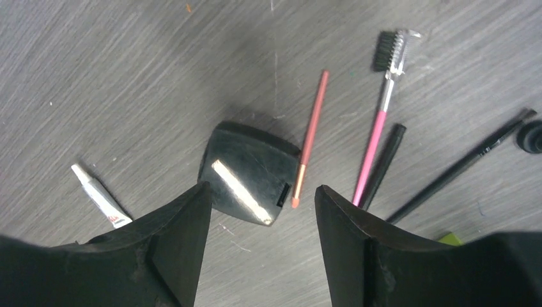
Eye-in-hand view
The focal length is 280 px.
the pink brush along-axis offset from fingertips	48 millimeters
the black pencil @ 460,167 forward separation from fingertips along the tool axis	33 millimeters
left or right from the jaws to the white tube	left
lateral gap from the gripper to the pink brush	right: 78 millimeters
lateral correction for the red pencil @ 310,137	right: 33 millimeters
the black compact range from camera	195 millimeters
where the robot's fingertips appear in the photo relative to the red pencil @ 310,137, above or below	below
